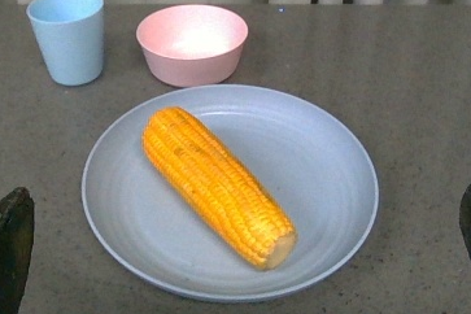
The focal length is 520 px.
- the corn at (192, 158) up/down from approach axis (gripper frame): down 17.1 cm
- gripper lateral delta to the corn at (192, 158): left 1.6 cm
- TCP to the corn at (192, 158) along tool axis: 22.9 cm
